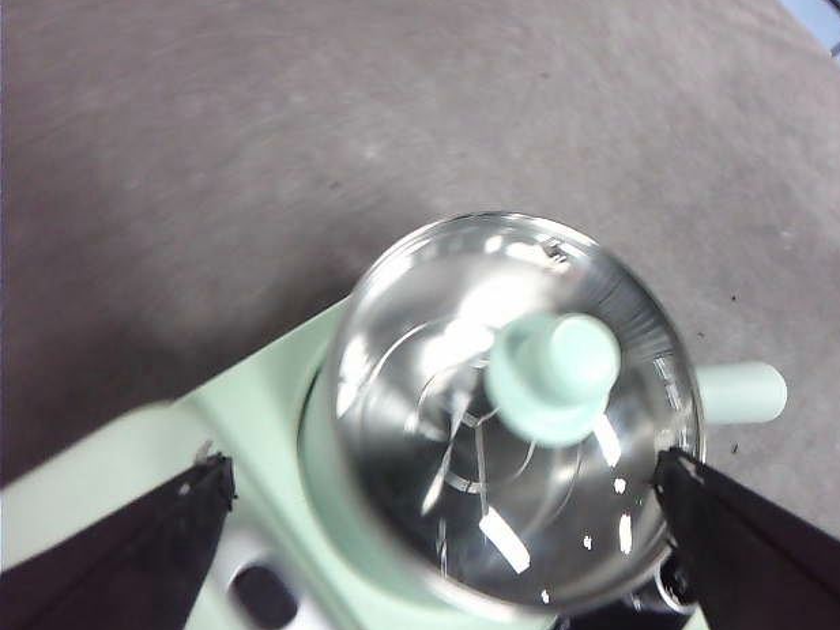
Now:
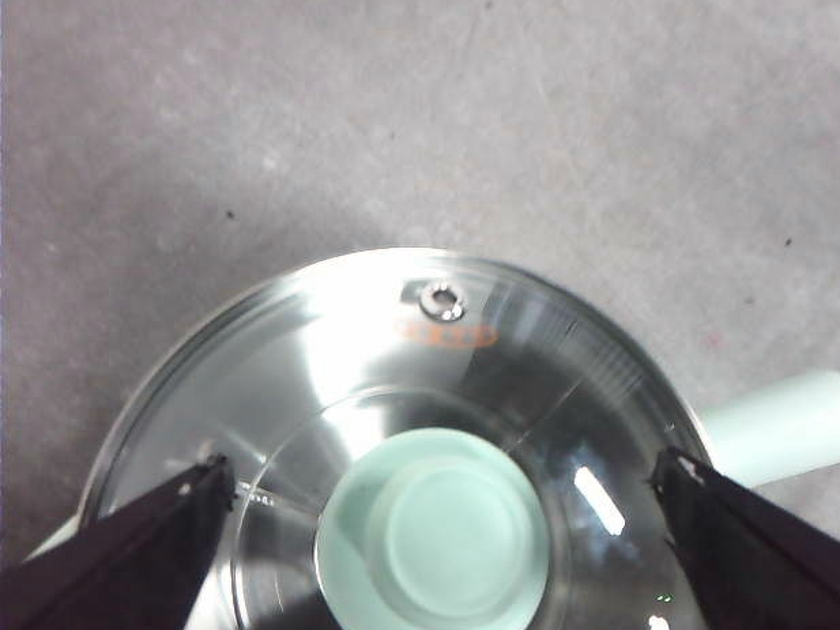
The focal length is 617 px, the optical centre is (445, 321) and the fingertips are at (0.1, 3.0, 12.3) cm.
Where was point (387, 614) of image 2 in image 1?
[524, 399]
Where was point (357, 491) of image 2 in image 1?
[512, 338]
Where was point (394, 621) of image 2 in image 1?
[528, 402]
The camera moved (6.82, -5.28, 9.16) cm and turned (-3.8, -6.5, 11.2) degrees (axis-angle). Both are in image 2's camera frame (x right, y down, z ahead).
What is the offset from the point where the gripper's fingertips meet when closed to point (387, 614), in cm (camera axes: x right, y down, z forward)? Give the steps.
Match in image 1: (524, 399)
Lens distortion: small
With the camera's turn undone = (524, 399) rotated by (3.8, 6.5, -11.2) degrees = (605, 335)
Parallax in y = 335 − 614 = -279 px
Pixels from centre = 335 − 321 = 14 px
Depth = (focal length × move down − pixels from centre × move ahead) ÷ parallax = (617 × (-5.28) − 14 × 9.16) ÷ (-279) = (-3257.76 − 128.24) ÷ (-279) = -3386 ÷ (-279) = 12.1 cm
Right of the camera = (x − centre x) × depth ÷ focal length = (387 − 445) × 12.1 ÷ 617 = -1.1 cm
Down from the camera = (y − centre y) × depth ÷ focal length = (614 − 321) × 12.1 ÷ 617 = 5.7 cm
Offset = (right, down, depth) − fingertips = (-1.1, 5.7, 12.1) − (0.1, 3.0, 12.3) = (-1.2, 2.7, -0.2) cm
Would the fingertips close on that exact spot? no
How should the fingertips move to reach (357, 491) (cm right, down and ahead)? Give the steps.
Match in image 1: (512, 338)
Lens distortion: small
With the camera's turn undone = (512, 338) rotated by (3.8, 6.5, -11.2) degrees = (582, 277)
Parallax in x = 582 − 357 = 225 px
Pixels from centre = 582 − 445 = 137 px
Depth = (focal length × move right − pixels from centre × move ahead) ÷ parallax = (617 × 6.82 − 137 × 9.16) ÷ 225 = (4207.94 − 1254.92) ÷ 225 = 2953.02 ÷ 225 = 13.1 cm
Right of the camera = (x − centre x) × depth ÷ focal length = (357 − 445) × 13.1 ÷ 617 = -1.9 cm
Down from the camera = (y − centre y) × depth ÷ focal length = (491 − 321) × 13.1 ÷ 617 = 3.6 cm
Offset = (right, down, depth) − fingertips = (-1.9, 3.6, 13.1) − (0.1, 3.0, 12.3) = (-2.0, 0.6, 0.8) cm
Would the fingertips close on that exact spot? maybe
